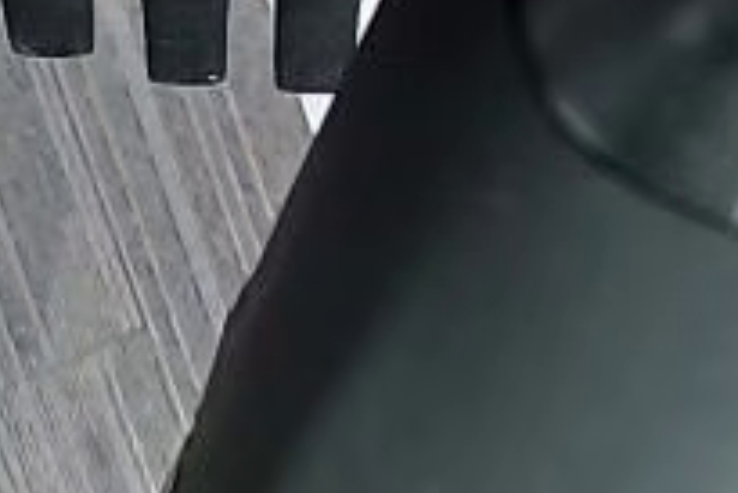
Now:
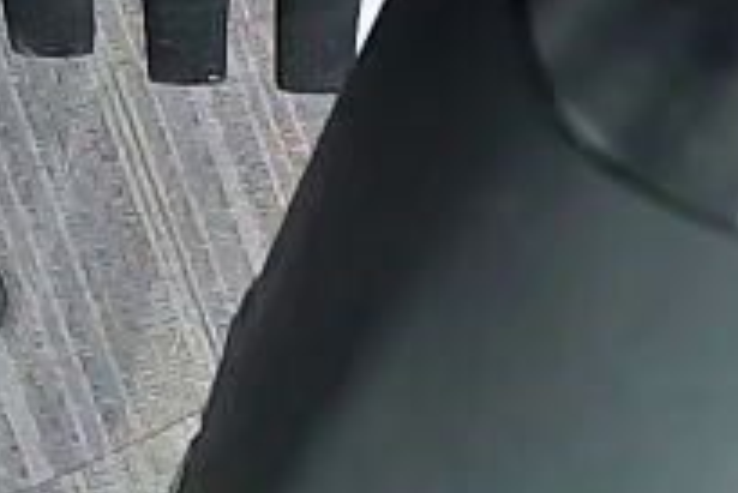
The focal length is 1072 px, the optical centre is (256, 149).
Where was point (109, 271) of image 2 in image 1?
[23, 201]
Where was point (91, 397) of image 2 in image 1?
[4, 326]
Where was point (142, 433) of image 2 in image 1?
[54, 361]
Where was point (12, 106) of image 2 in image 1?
out of view
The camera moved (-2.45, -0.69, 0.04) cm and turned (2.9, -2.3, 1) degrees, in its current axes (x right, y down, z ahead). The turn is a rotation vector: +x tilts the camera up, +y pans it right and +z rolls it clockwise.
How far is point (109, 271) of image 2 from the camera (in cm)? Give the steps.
Match in image 1: (23, 201)
Lens distortion: small
With the camera's turn undone = (23, 201) rotated by (-2.9, 2.3, -1) degrees = (68, 259)
Shift in x = 68 - 109 = -41 px
Pixels from centre = 68 - 256 = -188 px
Depth = (focal length * move right - pixels from centre * move ahead) / shift = (1072 * (-2.45) - (-188) * 0.04) / (-41) = (-2626.4 - (-7.52)) / (-41) = -2618.88 / (-41) = 63.9 cm
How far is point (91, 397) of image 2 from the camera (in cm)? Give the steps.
Match in image 1: (4, 326)
Lens distortion: small
With the camera's turn undone = (4, 326) rotated by (-2.9, 2.3, -1) degrees = (50, 385)
Shift in x = 50 - 91 = -41 px
Pixels from centre = 50 - 256 = -206 px
Depth = (focal length * move right - pixels from centre * move ahead) / shift = (1072 * (-2.45) - (-206) * 0.04) / (-41) = (-2626.4 - (-8.24)) / (-41) = -2618.16 / (-41) = 63.9 cm
